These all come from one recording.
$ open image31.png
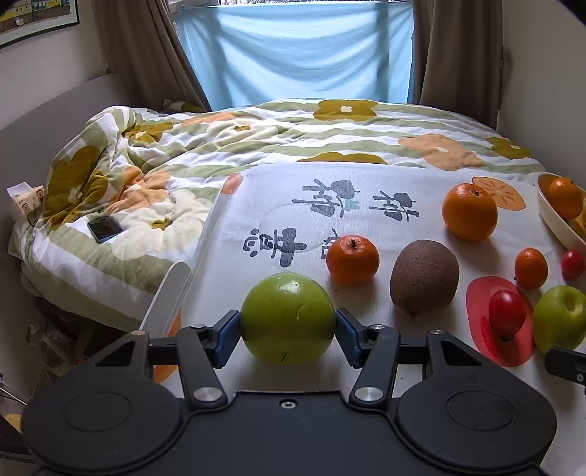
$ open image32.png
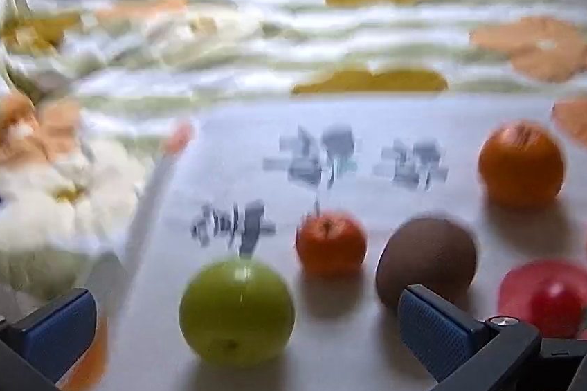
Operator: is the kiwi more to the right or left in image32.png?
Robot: right
